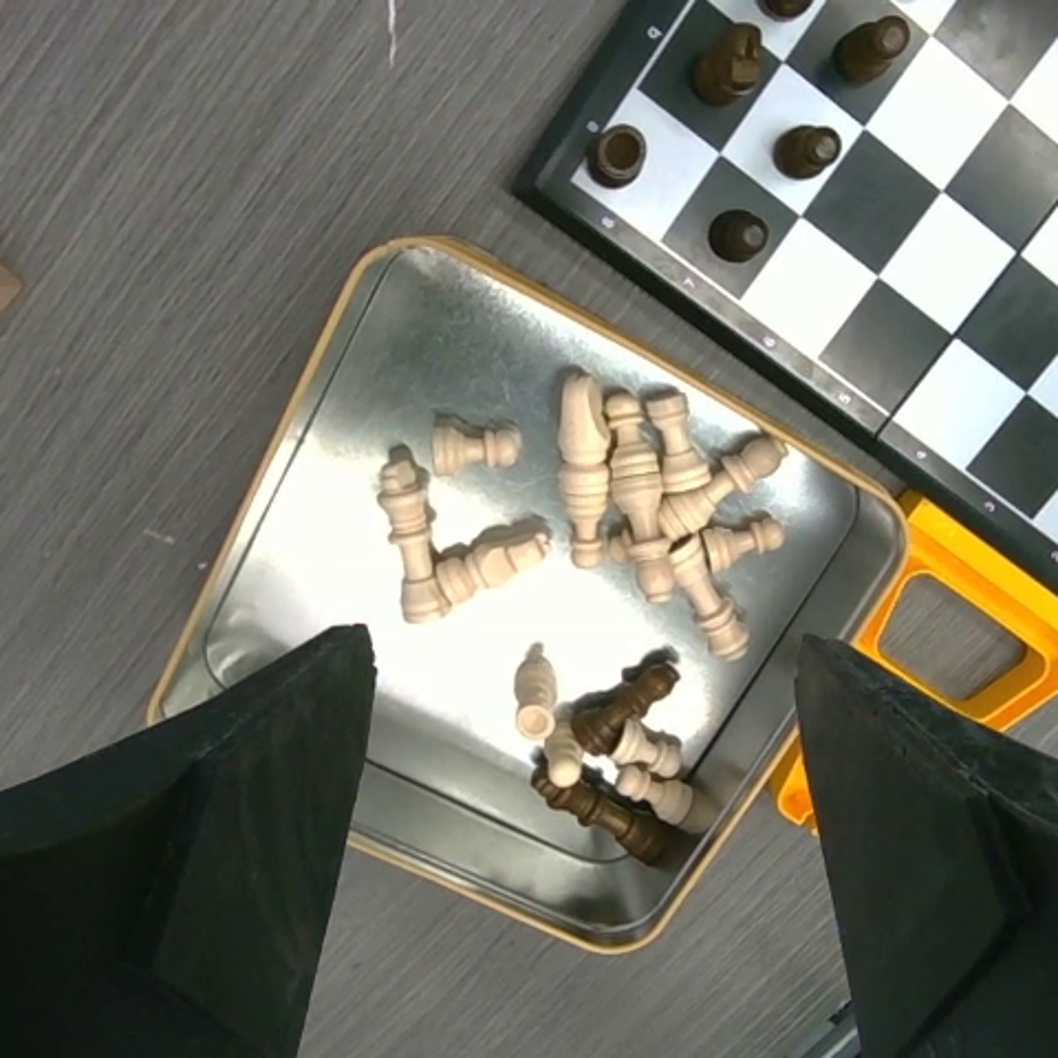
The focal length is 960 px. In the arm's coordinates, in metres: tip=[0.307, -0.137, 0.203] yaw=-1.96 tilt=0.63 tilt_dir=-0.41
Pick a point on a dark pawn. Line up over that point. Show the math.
Dark pawn: pixel (887, 45)
Going straight down, the gripper lands at: (575, 464)
Gap right in the image ~ 0.090 m
Gap up in the image ~ 0.124 m
Image right, in the arm's axes = (cos(yaw), sin(yaw)) = (cos(-1.96), sin(-1.96)) = (-0.379, -0.925)
Image up, in the arm's axes = (-sin(yaw), cos(yaw)) = (0.925, -0.379)
Move = gap right * image right + gap up * image up = 0.090 * (-0.379, -0.925) + 0.124 * (0.925, -0.379) = (0.081, -0.130) m
Target = tip + move = (0.307, -0.137) + (0.081, -0.130) = (0.388, -0.267) m
Distance to move = sqrt(0.081**2 + (-0.130)**2) = 0.153 m
Lined up already (within 0.02 m)? 0.153 >= 0.02, so no
